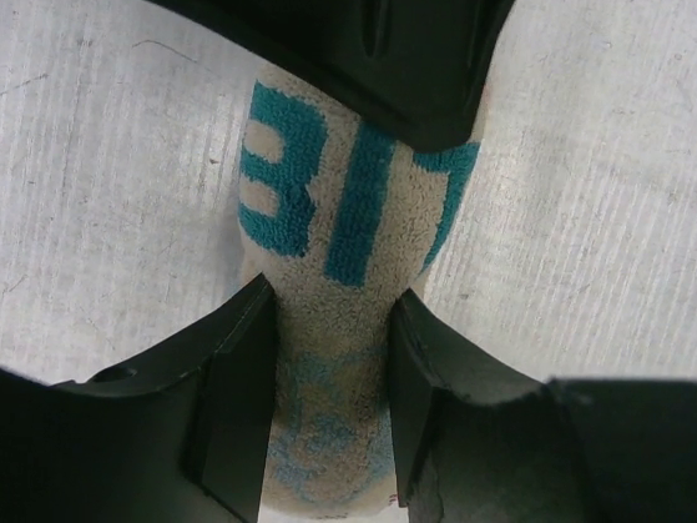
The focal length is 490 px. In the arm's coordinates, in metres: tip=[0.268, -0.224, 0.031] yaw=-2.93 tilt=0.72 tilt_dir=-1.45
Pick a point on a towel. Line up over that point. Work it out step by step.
Towel: pixel (347, 211)
Where the gripper would land: (332, 285)
Offset right in the image ≈ 0.003 m
Offset up in the image ≈ 0.027 m
Image right, in the arm's axes = (cos(yaw), sin(yaw)) = (cos(-2.93), sin(-2.93)) = (-0.978, -0.210)
Image up, in the arm's axes = (-sin(yaw), cos(yaw)) = (0.210, -0.978)
Move = offset right * image right + offset up * image up = 0.003 * (-0.978, -0.210) + 0.027 * (0.210, -0.978) = (0.003, -0.027) m
Target = tip + move = (0.268, -0.224) + (0.003, -0.027) = (0.271, -0.251) m
Distance to move = sqrt(0.003^2 + (-0.027)^2) = 0.027 m
Lined up already (within 0.02 m)? 0.027 >= 0.02, so no
